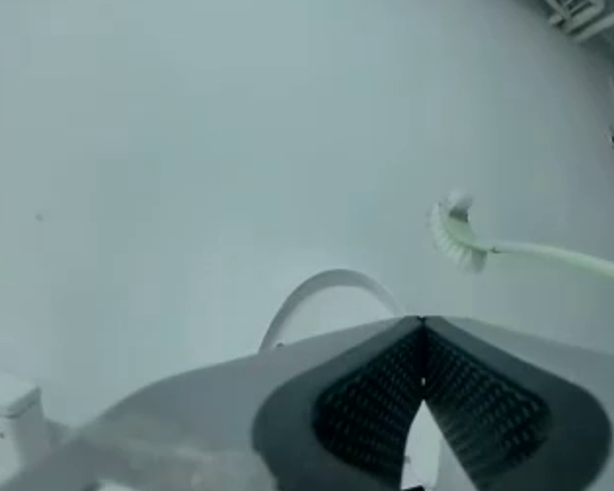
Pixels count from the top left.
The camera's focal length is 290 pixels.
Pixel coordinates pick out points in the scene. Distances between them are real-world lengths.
How far off is pixel (330, 330) from pixel (402, 39)? -> 92.1 cm
If I'm looking through this camera, how far away is pixel (330, 330)? -> 68.2 cm
Is pixel (607, 112) more distant from the camera than 85 cm? True or false? -> True
Which is farther out, pixel (338, 53) or pixel (568, 199)? -> Pixel (568, 199)
how much further is pixel (507, 14) than pixel (402, 39) from the cam -> 13.3 cm
So how far away from us is pixel (451, 55) in this picture? -> 84.0 cm
